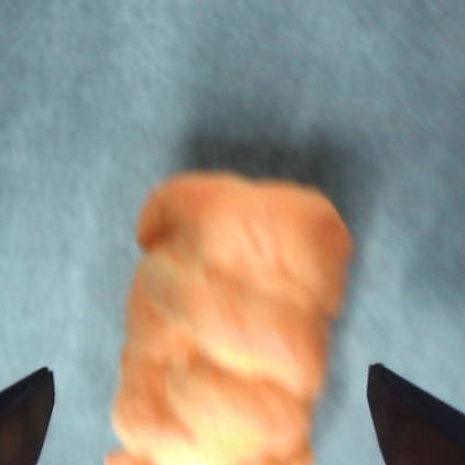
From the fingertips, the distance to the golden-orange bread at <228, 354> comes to 1.3 centimetres.
